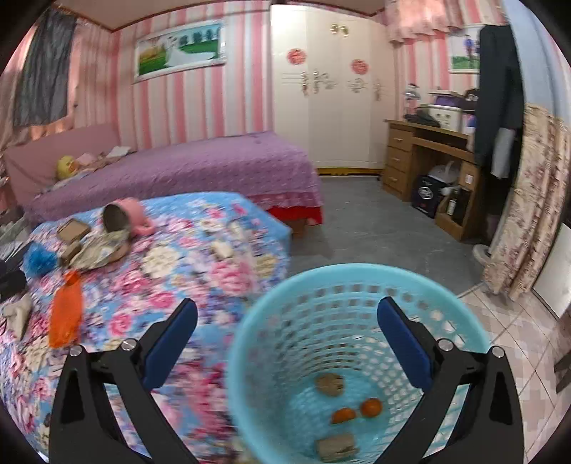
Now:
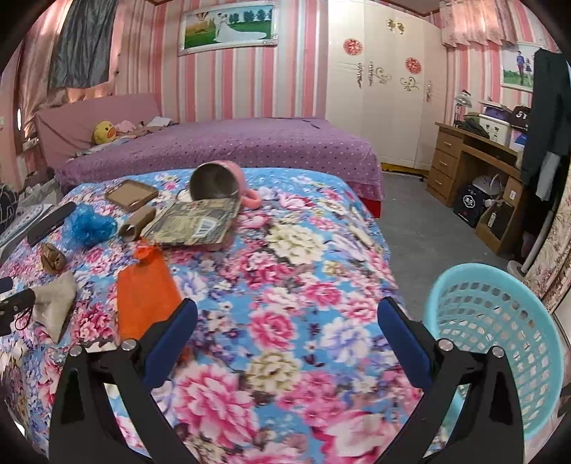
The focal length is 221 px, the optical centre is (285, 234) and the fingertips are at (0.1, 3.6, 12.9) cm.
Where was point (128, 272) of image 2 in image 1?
[60, 291]
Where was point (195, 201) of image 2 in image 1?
[105, 234]
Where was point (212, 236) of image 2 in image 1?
[103, 261]
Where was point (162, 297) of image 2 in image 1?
[75, 306]
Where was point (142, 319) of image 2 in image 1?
[62, 320]
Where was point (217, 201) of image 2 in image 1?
[118, 233]
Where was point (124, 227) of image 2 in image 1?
[60, 259]
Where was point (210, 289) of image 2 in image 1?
[101, 299]
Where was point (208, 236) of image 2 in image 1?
[101, 261]
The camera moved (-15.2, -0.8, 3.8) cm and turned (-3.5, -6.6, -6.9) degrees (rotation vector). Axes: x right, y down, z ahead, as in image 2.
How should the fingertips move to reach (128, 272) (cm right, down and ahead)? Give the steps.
Match in image 1: (60, 291)
Lens distortion: too large to triangulate
Estimated depth ≈ 19.1 cm
Right of the camera ≈ -17.0 cm
Down from the camera ≈ 4.1 cm
From the fingertips = (right, down, depth) - fingertips = (-17.0, 4.1, 19.1) - (0.1, 3.6, 12.9) = (-17.1, 0.5, 6.2) cm
If I closed now, would that point be between the fingertips? no
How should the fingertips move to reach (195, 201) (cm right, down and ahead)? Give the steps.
Match in image 1: (105, 234)
Lens distortion: too large to triangulate
Estimated depth ≈ 28.4 cm
Right of the camera ≈ -12.4 cm
Down from the camera ≈ -4.5 cm
From the fingertips = (right, down, depth) - fingertips = (-12.4, -4.5, 28.4) - (0.1, 3.6, 12.9) = (-12.5, -8.1, 15.5) cm
If I closed now, would that point be between the fingertips? no
